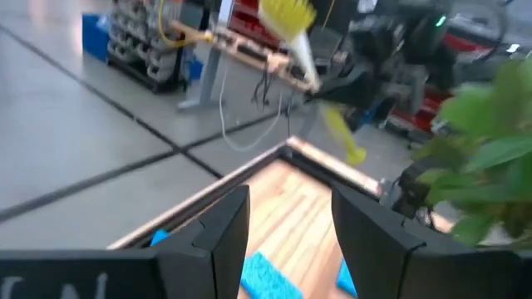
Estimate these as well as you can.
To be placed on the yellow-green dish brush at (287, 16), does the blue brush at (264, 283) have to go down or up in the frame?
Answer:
Up.
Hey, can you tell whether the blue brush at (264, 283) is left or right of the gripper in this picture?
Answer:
Left.
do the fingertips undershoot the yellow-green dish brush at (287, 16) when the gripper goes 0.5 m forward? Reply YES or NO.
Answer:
NO.
